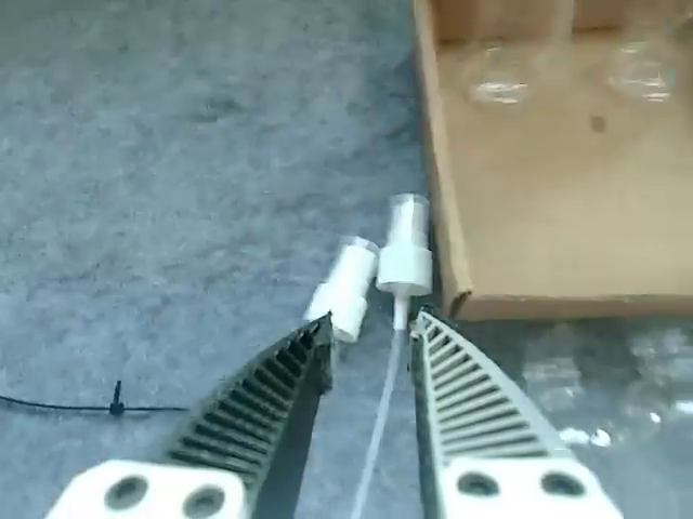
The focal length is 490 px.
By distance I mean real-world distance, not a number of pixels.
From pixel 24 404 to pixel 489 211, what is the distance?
0.221 m

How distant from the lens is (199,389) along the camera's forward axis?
206 millimetres

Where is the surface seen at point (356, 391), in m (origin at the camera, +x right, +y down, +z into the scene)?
(0.004, 0.055, 0.200)

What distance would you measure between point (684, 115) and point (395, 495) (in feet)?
0.707

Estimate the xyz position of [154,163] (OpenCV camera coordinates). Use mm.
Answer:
(-97, -48, 248)

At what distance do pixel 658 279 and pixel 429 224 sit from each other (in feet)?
0.318

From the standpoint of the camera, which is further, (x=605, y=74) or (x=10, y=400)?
(x=605, y=74)

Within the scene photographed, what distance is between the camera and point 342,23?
0.270 m

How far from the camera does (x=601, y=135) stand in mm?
230

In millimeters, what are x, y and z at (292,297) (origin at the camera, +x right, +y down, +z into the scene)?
(-24, 17, 216)

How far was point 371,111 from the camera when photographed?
0.812 ft

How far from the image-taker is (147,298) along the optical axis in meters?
0.223

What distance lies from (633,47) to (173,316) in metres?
0.257

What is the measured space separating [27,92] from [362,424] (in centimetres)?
25.5

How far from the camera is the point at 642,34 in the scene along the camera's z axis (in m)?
0.244

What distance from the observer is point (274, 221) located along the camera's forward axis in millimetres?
231

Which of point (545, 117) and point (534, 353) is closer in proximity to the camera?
point (534, 353)

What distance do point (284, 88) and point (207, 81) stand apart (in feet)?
0.140

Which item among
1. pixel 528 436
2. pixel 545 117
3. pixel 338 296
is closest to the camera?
pixel 528 436

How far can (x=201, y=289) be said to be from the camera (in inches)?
8.74

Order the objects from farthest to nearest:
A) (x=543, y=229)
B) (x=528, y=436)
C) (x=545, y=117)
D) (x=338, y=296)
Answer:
(x=545, y=117) > (x=543, y=229) > (x=338, y=296) > (x=528, y=436)

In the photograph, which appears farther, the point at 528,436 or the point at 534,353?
the point at 534,353

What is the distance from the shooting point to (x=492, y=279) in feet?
0.688
